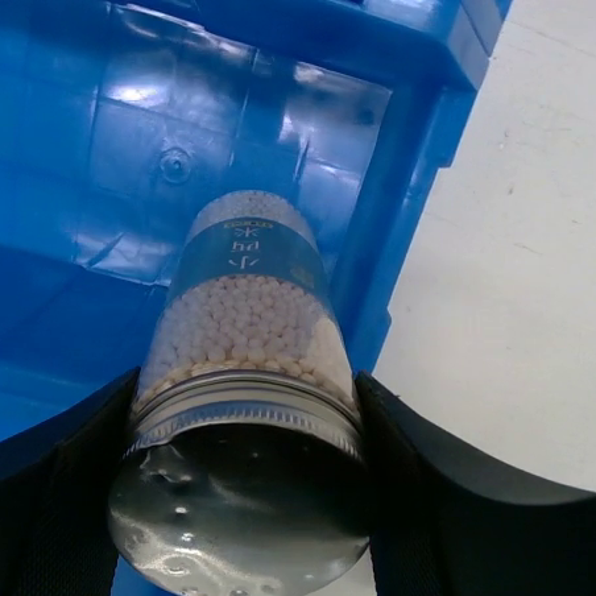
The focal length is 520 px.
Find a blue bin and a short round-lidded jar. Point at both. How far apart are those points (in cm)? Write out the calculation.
Blue bin: at (41, 144), depth ≈ 25.0 cm
Short round-lidded jar: at (238, 495), depth ≈ 9.1 cm
Offset across the image ≈ 15.9 cm
Depth offset = 25.0 − 9.1 = 15.9 cm
Total distance = √(offset across the image² + depth offset²) = √(15.9² + 15.9²) = 22.5 cm
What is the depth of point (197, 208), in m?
0.264
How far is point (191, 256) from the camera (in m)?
0.161
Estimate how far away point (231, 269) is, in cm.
13.9
